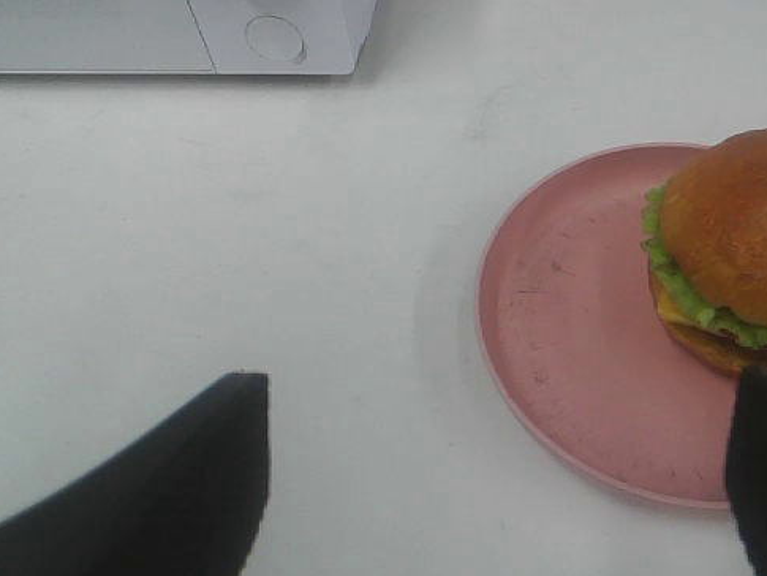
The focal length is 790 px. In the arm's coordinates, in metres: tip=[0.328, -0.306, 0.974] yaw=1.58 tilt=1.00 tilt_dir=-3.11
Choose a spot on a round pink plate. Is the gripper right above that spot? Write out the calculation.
Round pink plate: at (579, 331)
Going straight down, the gripper lands: below the image
Offset right in the image ≈ 0.038 m
Offset up in the image ≈ 0.147 m
Image right, in the arm's axes = (cos(yaw), sin(yaw)) = (cos(1.58), sin(1.58)) = (-0.009, 1.000)
Image up, in the arm's axes = (-sin(yaw), cos(yaw)) = (-1.000, -0.009)
Move = offset right × image right + offset up × image up = 0.038 × (-0.009, 1.000) + 0.147 × (-1.000, -0.009) = (-0.147, 0.037) m
Target = tip + move = (0.328, -0.306) + (-0.147, 0.037) = (0.181, -0.269) m
Length of the move = √((-0.147)² + 0.037²) = 0.152 m
Lined up (within 0.02 m)? 0.152 ≥ 0.02, so no
